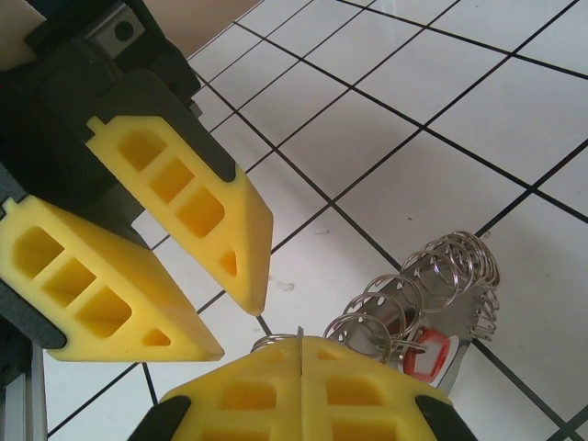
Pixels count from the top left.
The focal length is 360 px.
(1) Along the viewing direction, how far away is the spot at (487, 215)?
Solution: 9.6in
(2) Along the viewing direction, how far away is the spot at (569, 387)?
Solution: 7.1in
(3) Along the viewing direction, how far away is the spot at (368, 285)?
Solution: 9.6in
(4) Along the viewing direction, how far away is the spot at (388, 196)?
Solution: 11.1in
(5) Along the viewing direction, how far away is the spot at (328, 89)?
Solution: 15.0in
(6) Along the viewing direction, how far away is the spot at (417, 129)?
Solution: 12.0in
